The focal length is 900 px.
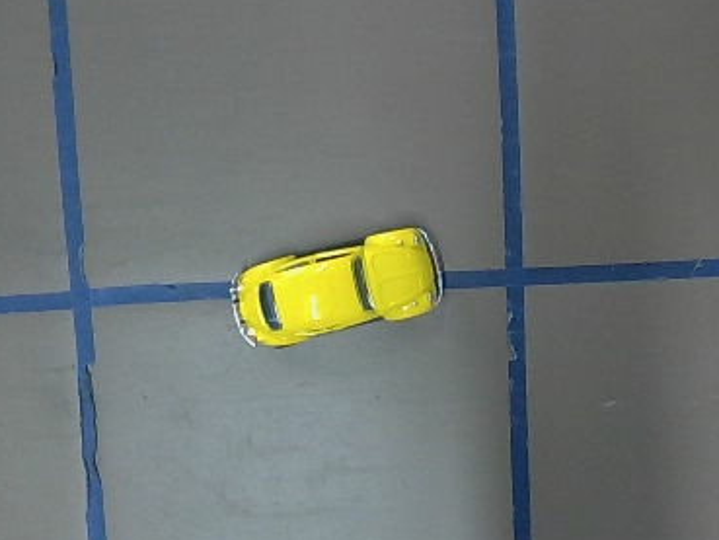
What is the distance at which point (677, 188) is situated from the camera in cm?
48.0

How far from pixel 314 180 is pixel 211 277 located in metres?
0.08

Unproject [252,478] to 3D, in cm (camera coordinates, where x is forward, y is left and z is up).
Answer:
(51.6, 6.1, -11.9)

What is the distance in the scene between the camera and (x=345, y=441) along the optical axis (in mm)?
510

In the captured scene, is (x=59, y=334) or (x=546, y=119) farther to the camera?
(x=59, y=334)

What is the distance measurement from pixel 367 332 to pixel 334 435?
6.2 cm

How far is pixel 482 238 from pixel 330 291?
3.46 inches

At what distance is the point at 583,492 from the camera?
0.50 metres

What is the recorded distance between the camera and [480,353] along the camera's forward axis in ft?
1.64

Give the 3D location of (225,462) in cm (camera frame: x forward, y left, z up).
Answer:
(51.6, 7.6, -10.9)

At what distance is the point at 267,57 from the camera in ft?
1.60

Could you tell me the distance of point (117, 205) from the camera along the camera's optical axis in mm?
501

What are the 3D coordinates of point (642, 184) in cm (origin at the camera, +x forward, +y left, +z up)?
(48.1, -15.3, 4.7)

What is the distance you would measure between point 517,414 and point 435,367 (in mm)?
53

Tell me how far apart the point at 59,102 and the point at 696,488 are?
41.2cm

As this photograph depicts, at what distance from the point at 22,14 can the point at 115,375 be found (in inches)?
7.85

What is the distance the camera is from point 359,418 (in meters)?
0.51

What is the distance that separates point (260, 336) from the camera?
496 millimetres

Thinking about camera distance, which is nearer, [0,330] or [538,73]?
[538,73]

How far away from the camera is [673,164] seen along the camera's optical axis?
479mm
